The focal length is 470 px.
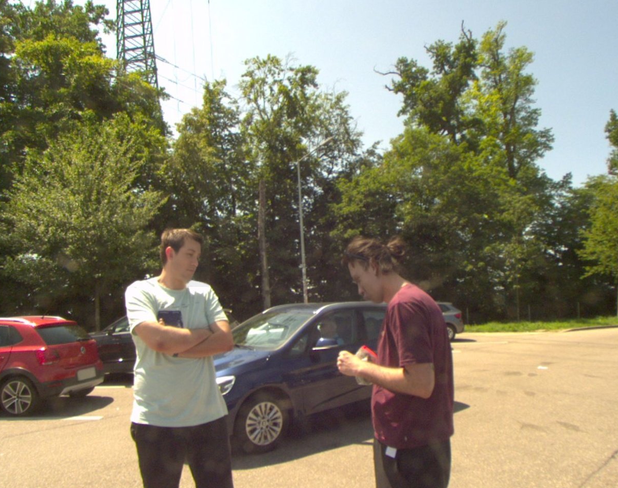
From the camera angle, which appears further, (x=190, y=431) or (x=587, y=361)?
(x=587, y=361)

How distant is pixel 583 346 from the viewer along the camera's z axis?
1485cm

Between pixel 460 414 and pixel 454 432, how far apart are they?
9cm

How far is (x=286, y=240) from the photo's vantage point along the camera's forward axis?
29513 mm

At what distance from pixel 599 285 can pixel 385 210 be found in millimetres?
17999

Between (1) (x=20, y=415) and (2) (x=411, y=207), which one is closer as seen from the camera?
(1) (x=20, y=415)

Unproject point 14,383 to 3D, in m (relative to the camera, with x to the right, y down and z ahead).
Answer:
(-4.26, 2.02, 6.49)

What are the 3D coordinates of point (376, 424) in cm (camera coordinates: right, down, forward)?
(25, 67, 166)

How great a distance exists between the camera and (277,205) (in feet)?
96.6

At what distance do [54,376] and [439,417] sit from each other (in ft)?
22.2

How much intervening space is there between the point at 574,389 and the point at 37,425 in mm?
8872

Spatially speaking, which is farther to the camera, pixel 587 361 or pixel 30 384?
pixel 587 361

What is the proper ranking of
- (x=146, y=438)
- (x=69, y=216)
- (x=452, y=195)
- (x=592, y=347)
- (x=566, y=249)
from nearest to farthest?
(x=146, y=438), (x=592, y=347), (x=69, y=216), (x=452, y=195), (x=566, y=249)

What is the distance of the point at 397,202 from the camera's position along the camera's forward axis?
3058cm

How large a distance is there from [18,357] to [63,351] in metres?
0.59

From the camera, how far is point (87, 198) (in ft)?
54.3

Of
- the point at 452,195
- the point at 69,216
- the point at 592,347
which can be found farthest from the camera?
the point at 452,195

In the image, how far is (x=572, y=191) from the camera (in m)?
40.2

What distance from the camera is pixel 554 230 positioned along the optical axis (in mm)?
35940

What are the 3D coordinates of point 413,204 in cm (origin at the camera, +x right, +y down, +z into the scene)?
(662, -236, 3046)

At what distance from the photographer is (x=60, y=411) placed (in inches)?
296

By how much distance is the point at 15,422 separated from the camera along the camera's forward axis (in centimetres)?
638

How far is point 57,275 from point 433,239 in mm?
21375
